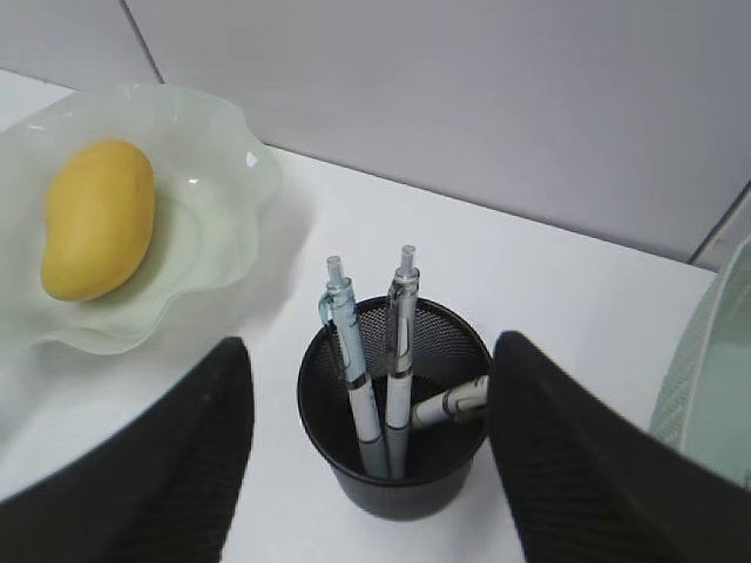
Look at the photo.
- depth to the pen holder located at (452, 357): 26.6 cm
- sideways move to the pen holder: right: 3.9 cm
